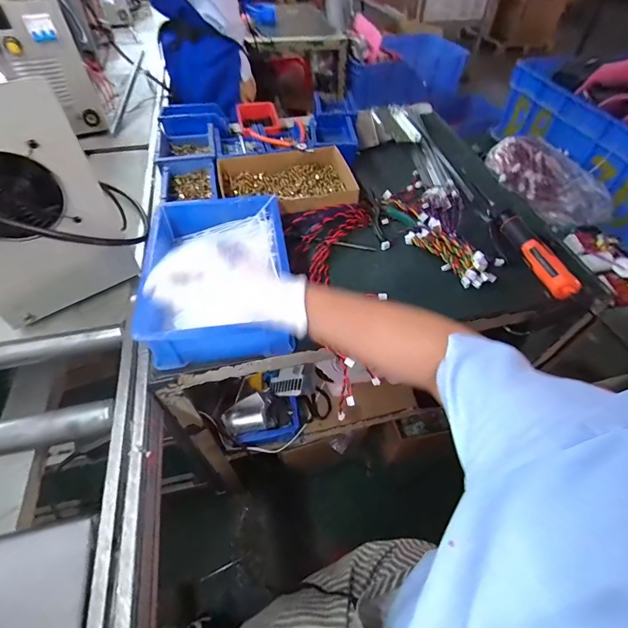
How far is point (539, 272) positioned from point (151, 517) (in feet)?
2.30

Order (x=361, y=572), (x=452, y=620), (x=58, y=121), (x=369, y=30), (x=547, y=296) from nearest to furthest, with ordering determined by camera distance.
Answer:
(x=452, y=620), (x=58, y=121), (x=361, y=572), (x=547, y=296), (x=369, y=30)

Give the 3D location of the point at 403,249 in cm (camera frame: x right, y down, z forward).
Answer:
(16.7, -11.9, 65.4)

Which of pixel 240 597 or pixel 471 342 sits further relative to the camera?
pixel 240 597

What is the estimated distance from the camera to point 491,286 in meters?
0.62

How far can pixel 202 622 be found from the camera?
0.63 m

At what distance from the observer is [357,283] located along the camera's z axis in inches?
26.04

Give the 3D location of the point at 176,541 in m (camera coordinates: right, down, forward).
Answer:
(-0.471, 0.780, 1.208)

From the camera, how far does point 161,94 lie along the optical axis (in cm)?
122.1

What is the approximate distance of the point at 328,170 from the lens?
0.79 meters

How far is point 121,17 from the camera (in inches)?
68.30

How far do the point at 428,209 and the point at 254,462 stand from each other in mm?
850

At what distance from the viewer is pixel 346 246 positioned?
0.67 m

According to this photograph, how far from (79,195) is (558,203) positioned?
3.008 ft

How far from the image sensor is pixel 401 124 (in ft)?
3.03

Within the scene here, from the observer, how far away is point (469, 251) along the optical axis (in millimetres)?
623

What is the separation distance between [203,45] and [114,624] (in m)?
1.26

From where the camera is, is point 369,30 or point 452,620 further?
point 369,30

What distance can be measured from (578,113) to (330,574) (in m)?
1.04

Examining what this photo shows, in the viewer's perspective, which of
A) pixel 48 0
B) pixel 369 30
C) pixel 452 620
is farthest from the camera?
pixel 369 30

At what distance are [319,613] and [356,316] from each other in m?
0.39

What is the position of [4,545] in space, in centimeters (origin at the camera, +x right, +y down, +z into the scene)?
(-33.9, 25.3, 38.7)
